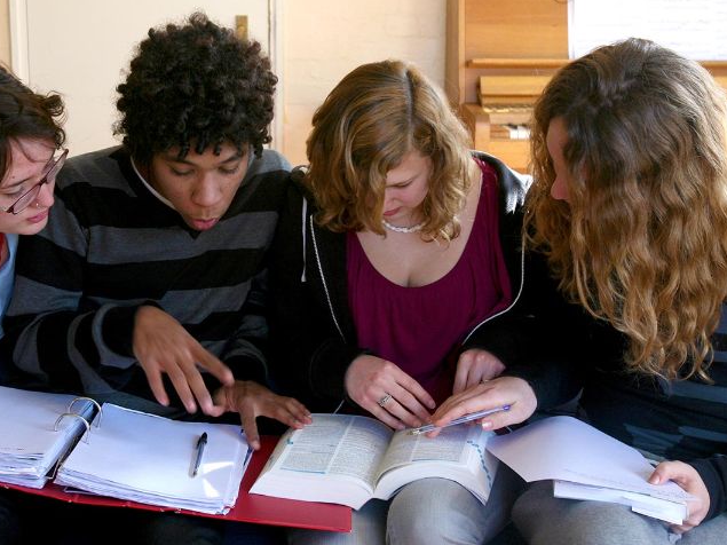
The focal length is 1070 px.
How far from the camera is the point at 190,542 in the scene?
1413mm

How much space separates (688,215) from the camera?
56.5 inches

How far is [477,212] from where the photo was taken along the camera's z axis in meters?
1.72

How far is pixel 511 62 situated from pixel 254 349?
86.1 inches

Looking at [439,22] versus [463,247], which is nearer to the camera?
[463,247]

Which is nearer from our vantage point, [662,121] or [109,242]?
[662,121]

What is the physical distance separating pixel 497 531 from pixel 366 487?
0.84 feet

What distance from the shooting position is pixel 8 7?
12.1 ft

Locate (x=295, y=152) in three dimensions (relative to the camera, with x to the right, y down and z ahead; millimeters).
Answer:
(-253, -447, 3974)

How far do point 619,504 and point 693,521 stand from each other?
106 millimetres

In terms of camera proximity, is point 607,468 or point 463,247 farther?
point 463,247

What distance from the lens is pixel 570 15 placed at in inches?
146

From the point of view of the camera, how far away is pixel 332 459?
148 centimetres

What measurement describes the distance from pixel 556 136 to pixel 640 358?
1.09 ft

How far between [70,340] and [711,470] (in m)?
0.94

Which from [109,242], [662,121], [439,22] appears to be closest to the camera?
[662,121]

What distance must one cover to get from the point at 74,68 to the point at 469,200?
2.47 metres

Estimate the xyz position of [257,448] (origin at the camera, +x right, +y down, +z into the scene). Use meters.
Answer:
(-0.16, 0.26, 1.56)

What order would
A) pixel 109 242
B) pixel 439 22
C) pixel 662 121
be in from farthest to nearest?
pixel 439 22 > pixel 109 242 > pixel 662 121

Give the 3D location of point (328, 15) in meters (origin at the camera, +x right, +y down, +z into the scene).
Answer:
(-0.13, -0.93, 3.88)

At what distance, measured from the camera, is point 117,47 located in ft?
12.4

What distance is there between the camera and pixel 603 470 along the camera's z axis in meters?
1.43

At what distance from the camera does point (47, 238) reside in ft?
5.45
